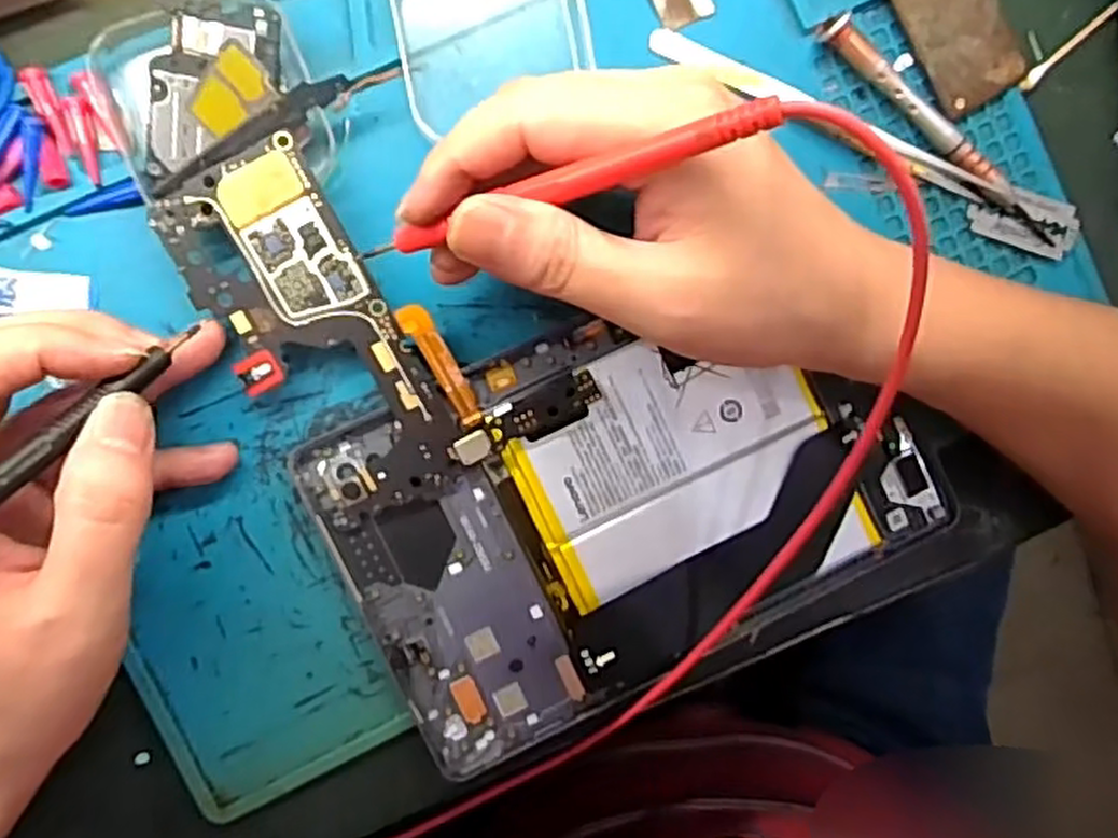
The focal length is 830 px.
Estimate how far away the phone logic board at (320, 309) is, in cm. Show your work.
Edge pixels: (210, 169), (417, 488)
True size parallel to the image plane ≈ 12.5 cm
Size in the image = √((417 - 210)² + (488 - 169)²) = 380 px
Distance = focal length × true size / size in the image = 830 × 12.5 / 380 = 27.3 cm
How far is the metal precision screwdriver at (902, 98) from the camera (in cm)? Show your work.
Edge pixels: (829, 19), (995, 184)
True size parallel to the image plane ≈ 8.5 cm
Size in the image = √((995 - 829)² + (184 - 19)²) = 234 px
Distance = focal length × true size / size in the image = 830 × 8.5 / 234 = 30.1 cm
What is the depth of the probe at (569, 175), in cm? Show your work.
Edge pixels: (393, 244), (780, 111)
True size parallel to the image plane ≈ 10.3 cm
Size in the image = √((780 - 393)² + (244 - 111)²) = 409 px
Distance = focal length × true size / size in the image = 830 × 10.3 / 409 = 20.9 cm
